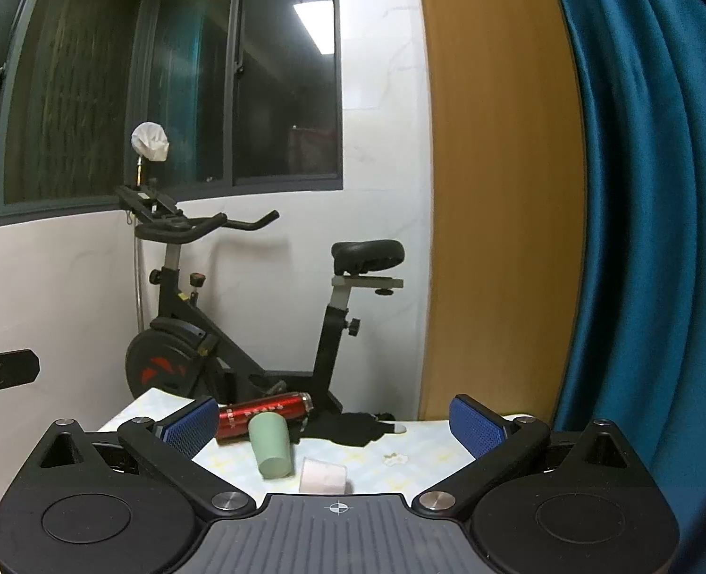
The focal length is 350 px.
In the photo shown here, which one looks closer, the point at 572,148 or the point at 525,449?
the point at 525,449

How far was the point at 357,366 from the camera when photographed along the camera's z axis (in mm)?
1310

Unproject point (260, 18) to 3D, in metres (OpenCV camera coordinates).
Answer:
(-0.383, -1.187, 1.165)

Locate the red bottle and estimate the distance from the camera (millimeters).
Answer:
(240, 417), 570 millimeters

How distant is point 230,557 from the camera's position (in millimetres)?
38

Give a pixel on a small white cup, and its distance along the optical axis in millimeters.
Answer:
(323, 476), 436 millimeters

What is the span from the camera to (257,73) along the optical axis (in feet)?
4.05

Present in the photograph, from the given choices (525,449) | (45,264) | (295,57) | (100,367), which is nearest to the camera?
(525,449)

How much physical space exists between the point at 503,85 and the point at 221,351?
41.82 inches

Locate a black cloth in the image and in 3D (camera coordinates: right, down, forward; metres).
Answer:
[351, 429], at (-0.002, 0.264, 0.618)

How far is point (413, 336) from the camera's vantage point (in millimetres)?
1270

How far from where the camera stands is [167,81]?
1.30 meters

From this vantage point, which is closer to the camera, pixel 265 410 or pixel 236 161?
pixel 265 410

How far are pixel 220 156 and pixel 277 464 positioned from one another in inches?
49.75

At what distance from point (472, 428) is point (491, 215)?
0.55 meters

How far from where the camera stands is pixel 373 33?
103.7 cm

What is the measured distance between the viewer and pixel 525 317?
0.61 m

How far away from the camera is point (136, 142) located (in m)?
1.20

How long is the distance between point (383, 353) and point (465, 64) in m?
1.01

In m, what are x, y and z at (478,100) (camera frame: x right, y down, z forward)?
(0.225, -0.337, 0.537)
